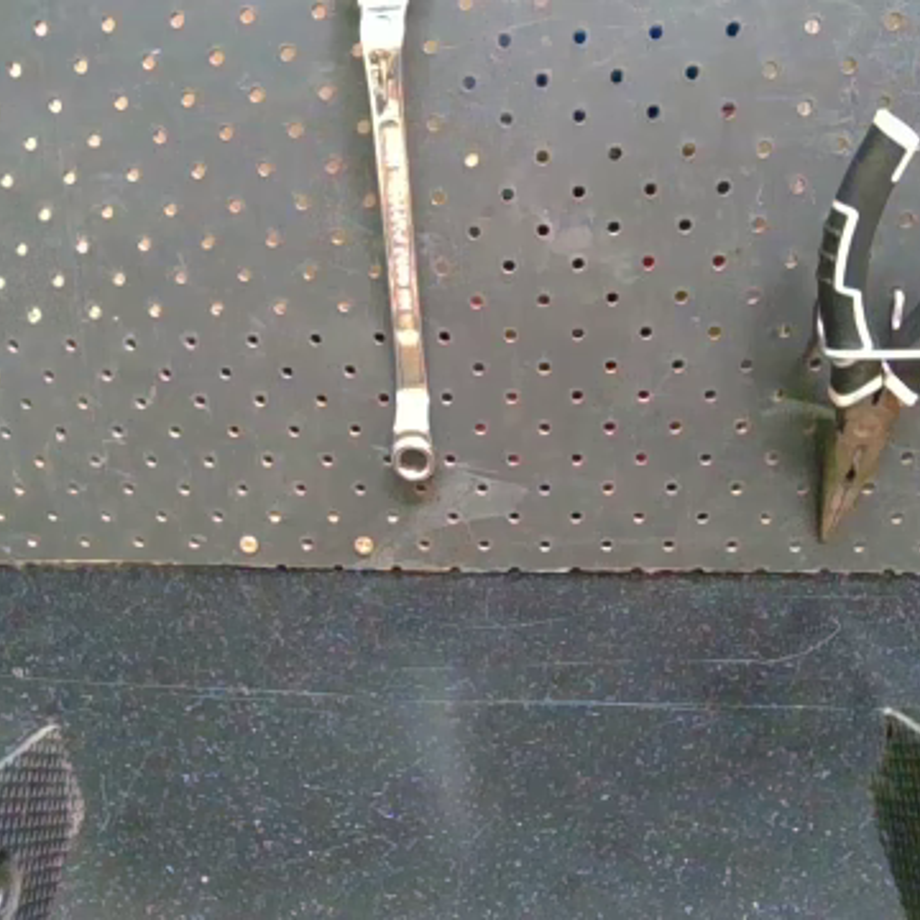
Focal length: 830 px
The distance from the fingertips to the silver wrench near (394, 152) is 24.7 centimetres.
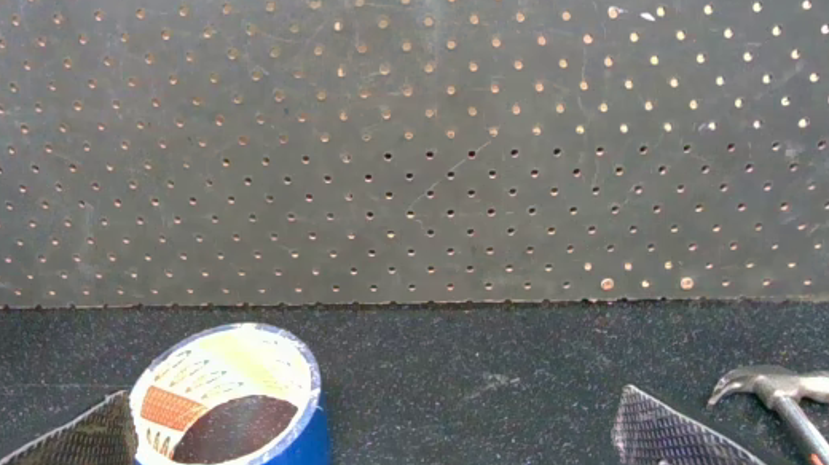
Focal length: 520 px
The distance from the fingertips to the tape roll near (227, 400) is 22.3 centimetres.
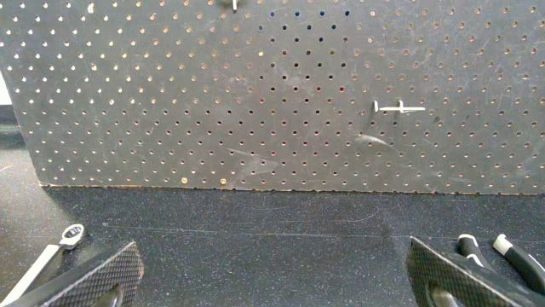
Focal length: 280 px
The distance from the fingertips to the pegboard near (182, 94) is 27.2 centimetres.
